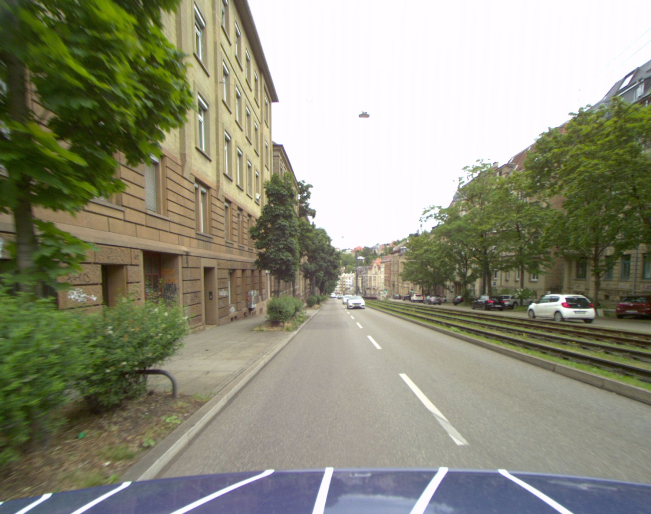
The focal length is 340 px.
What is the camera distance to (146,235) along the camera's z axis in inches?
380

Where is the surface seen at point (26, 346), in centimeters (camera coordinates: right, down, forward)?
(-179, 54, 199)

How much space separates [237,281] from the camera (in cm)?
1803

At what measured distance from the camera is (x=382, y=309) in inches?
1072

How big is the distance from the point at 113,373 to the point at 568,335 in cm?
1274

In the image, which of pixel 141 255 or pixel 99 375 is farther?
pixel 141 255

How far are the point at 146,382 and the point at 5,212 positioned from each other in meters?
2.06

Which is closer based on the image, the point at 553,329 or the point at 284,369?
the point at 284,369

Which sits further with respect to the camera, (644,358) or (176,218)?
(176,218)

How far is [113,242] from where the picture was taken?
8.13m

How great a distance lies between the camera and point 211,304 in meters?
14.6

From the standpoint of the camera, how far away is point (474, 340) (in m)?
9.37

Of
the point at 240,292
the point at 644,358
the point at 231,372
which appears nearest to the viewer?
the point at 231,372

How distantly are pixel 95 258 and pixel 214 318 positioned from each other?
25.0 feet

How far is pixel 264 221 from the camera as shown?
578 inches

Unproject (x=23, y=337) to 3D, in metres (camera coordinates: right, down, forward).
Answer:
(-1.78, 0.48, 1.97)

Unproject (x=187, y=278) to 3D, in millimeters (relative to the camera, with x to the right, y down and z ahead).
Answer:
(-4816, 794, 11872)

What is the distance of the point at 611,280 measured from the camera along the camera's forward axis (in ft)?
92.1

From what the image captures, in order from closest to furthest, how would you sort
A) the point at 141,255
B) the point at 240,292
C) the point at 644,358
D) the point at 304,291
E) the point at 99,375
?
the point at 99,375
the point at 644,358
the point at 141,255
the point at 240,292
the point at 304,291

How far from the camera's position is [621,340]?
30.0ft

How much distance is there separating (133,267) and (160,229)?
2.16m

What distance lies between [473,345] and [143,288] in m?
9.89

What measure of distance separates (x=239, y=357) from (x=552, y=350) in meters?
7.40
